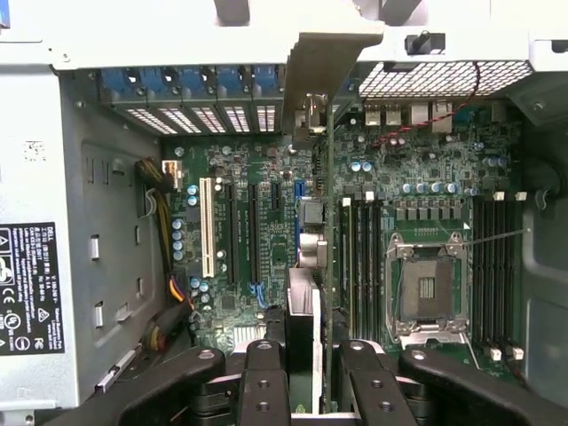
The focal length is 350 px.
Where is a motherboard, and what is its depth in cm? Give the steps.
Location: (429, 200)
Edge pixels: (173, 254), (519, 241)
Size in the image = √((519 − 173)² + (254 − 241)²) = 346 px
True size ≈ 31.6 cm
Distance = focal length × true size / size in the image = 350 × 31.6 / 346 = 32.0 cm
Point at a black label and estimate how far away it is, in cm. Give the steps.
Location: (30, 299)
Edge pixels: (26, 223), (32, 353)
Size in the image = √((32 − 26)² + (353 − 223)²) = 130 px
True size ≈ 6.3 cm
Distance = focal length × true size / size in the image = 350 × 6.3 / 130 = 17.0 cm
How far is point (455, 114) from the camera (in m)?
0.30
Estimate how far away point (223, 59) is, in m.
0.16
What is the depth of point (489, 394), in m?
0.08
